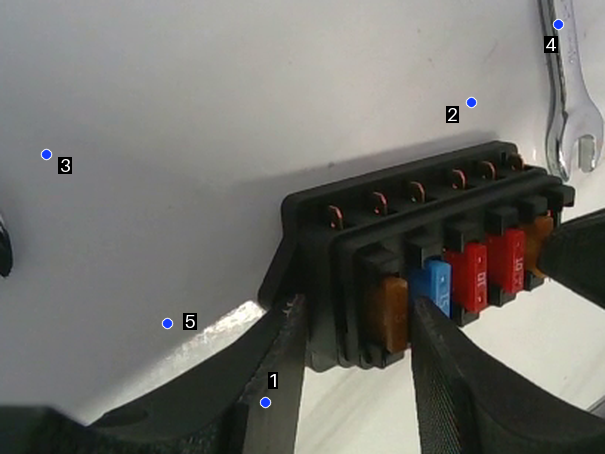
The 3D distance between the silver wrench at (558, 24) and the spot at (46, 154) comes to 0.178 metres.
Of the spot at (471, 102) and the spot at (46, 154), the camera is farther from the spot at (471, 102).
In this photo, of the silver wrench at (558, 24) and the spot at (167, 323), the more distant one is the silver wrench at (558, 24).
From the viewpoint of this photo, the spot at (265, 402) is 0.092 metres away.
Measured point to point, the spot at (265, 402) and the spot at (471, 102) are 0.137 metres apart.
